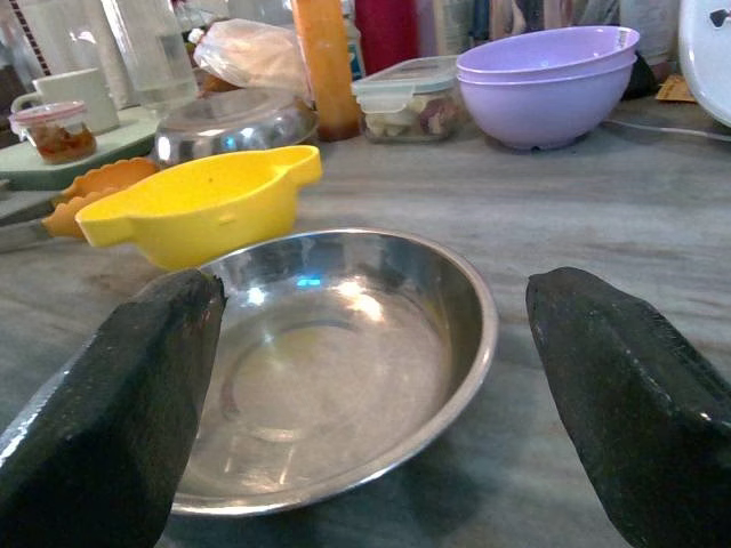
[request] So how far away from us is the spot at column 249, row 411 in this picture? Roughly is fine.
[reply] 19 cm
[request] What's the additional depth of the spot at column 704, row 161 compared with the spot at column 578, row 282? Roughly is fine.
[reply] 24 cm
[request] How far is the spot at column 25, row 385 from where the picture was taken? Roughly is fine.
[reply] 23 cm
